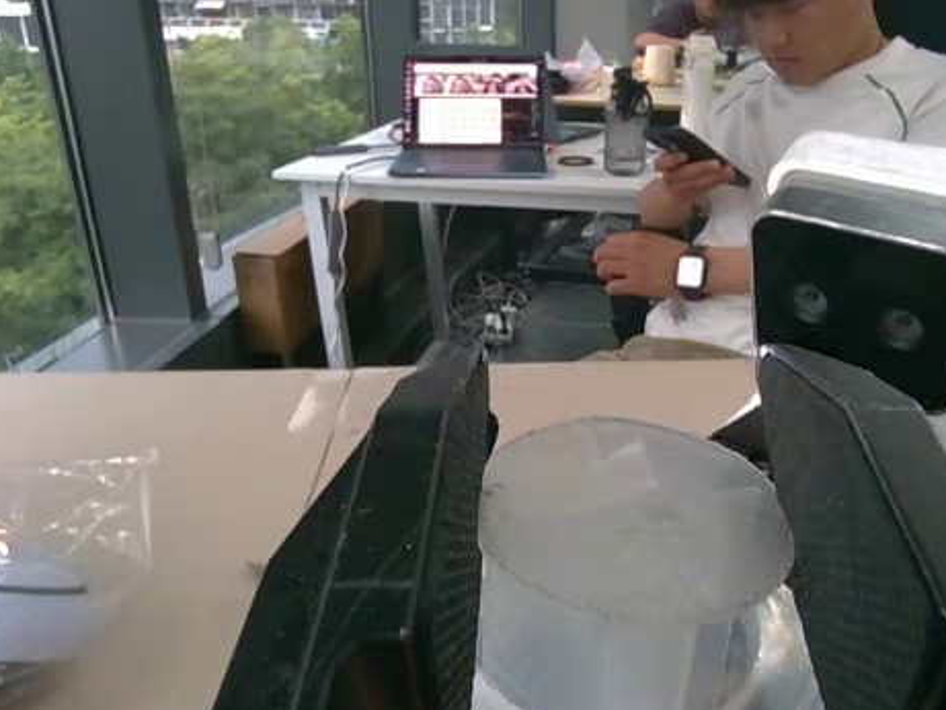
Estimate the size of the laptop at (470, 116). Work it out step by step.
Real size ≈ 26.0 cm
Edges: (405, 116), (544, 116)
Apparent size = 544 - 405 = 139 px
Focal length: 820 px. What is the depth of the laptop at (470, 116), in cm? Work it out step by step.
Depth = focal length × real size / apparent size = 820 × 26.0 / 139 = 153.4 cm
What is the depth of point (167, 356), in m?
1.22
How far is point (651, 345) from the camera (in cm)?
102.1
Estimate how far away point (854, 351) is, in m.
0.15
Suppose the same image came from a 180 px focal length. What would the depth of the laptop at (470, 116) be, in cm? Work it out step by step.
Depth = focal length × real size / apparent size = 180 × 26.0 / 139 = 33.7 cm
